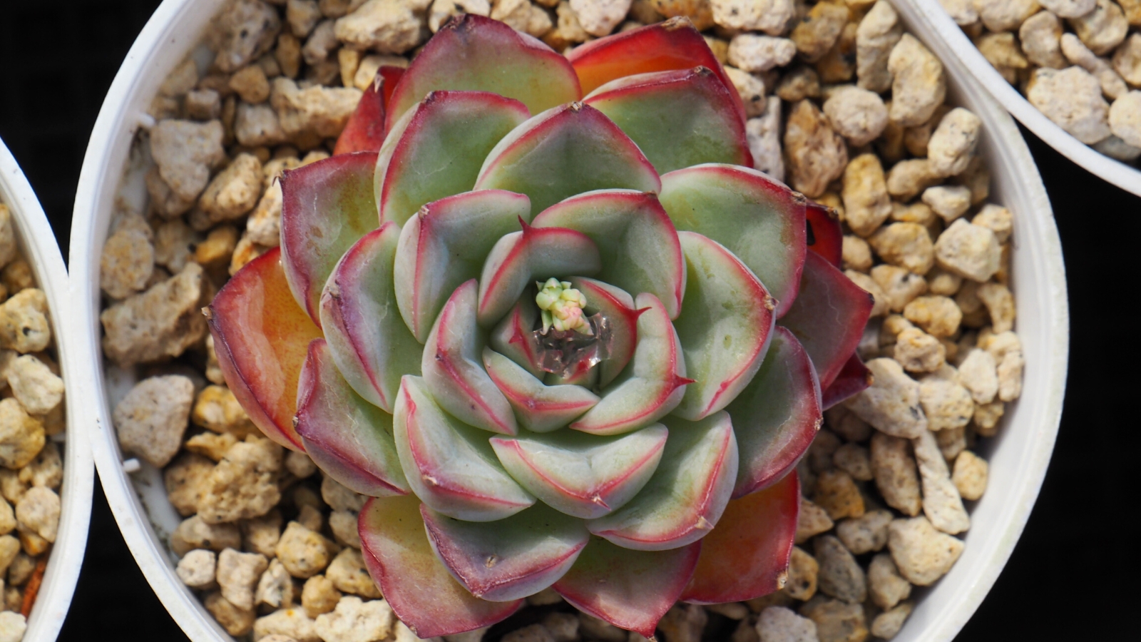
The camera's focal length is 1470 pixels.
Operator: Before I do anything, I need to know how wide the echeveria rosette is. Measure in centimetres.
Robot: 5.9
Operator: Roughly how far is the echeveria rosette at <466, 317> from the succulent leaf at <262, 344> in the actual scene (centimetres)?
Robot: 2.1
Operator: What is the distance between the camera and the succulent leaf at <262, 344> (centimetres)?
Robot: 14.4
